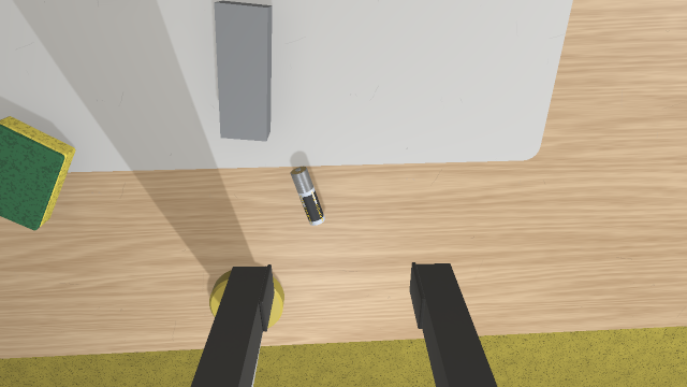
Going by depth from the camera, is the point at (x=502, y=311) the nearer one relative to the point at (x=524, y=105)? No
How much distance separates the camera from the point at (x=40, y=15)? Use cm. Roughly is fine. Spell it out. Thirty-six centimetres
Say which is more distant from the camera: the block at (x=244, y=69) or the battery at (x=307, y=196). The battery
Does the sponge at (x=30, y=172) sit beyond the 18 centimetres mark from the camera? Yes
